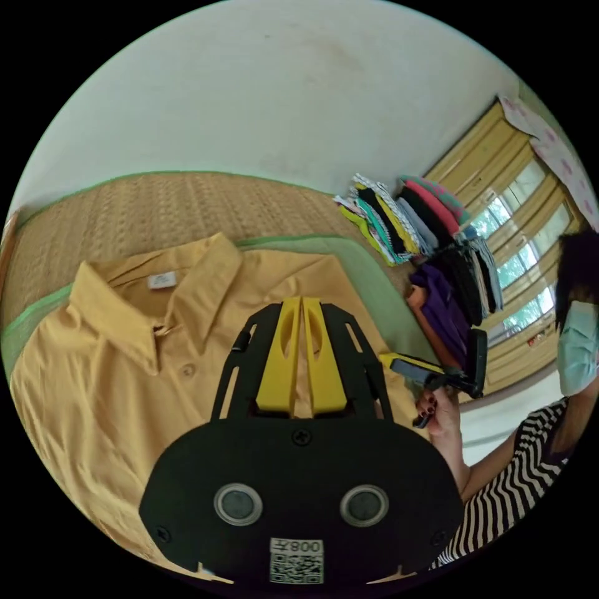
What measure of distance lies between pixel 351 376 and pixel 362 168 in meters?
0.956

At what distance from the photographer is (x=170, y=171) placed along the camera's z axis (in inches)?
11.42

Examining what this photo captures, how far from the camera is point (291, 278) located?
1.043 ft

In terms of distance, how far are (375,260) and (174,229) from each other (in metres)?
0.592

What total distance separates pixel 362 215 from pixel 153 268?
682 millimetres

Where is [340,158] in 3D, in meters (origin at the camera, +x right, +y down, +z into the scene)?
(0.159, -0.605, 0.569)

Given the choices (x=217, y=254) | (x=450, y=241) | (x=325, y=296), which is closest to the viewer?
(x=217, y=254)

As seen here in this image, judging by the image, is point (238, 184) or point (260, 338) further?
point (238, 184)

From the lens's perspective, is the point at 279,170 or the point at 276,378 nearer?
the point at 276,378

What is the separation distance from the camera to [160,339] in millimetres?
166

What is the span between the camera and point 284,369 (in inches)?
2.94

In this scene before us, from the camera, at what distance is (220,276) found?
0.722ft

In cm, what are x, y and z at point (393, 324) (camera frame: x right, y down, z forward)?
(25.3, 5.6, 44.6)

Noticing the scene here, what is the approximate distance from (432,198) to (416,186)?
0.116m

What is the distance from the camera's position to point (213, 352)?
0.643ft

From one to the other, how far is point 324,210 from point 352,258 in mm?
223

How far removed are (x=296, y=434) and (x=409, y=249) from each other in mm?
655

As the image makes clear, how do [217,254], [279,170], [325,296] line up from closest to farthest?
[217,254], [325,296], [279,170]

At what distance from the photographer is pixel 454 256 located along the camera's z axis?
689mm

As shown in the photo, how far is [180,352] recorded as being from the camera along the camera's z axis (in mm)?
174

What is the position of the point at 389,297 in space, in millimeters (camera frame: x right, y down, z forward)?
(268, -21, 502)

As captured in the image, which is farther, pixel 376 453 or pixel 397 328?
pixel 397 328

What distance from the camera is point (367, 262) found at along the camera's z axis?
20.98 inches
